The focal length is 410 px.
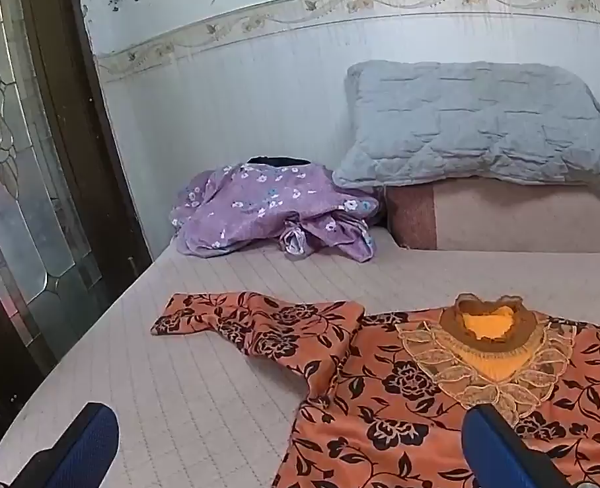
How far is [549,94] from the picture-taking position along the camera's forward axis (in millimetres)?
738

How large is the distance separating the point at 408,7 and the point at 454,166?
1.666 ft

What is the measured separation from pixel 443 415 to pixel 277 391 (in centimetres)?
21.1

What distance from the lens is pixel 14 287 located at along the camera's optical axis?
0.838m

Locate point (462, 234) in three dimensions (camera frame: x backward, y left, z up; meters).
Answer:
(-0.811, -0.342, 0.026)

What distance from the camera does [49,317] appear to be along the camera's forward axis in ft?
3.074

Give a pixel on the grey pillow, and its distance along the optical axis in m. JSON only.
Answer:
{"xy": [474, 126], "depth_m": 0.724}

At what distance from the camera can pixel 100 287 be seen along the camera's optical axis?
1144 millimetres

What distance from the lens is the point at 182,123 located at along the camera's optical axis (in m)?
1.234

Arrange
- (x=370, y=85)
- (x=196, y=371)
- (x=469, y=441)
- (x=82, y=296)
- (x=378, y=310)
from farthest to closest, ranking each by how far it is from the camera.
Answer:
(x=82, y=296), (x=370, y=85), (x=378, y=310), (x=196, y=371), (x=469, y=441)

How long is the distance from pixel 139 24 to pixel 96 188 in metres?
0.557

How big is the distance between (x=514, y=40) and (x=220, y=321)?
0.995 meters

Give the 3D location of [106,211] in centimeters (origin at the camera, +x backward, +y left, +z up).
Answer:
(-118.2, 60.8, 11.4)

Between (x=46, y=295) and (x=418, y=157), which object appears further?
(x=46, y=295)

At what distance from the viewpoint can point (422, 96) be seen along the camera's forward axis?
2.684ft

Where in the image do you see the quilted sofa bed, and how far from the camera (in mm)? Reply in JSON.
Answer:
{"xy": [184, 410], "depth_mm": 478}

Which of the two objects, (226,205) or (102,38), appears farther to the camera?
(102,38)

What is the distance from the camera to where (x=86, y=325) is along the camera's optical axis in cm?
106.4

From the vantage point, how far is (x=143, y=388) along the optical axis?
1.721 ft
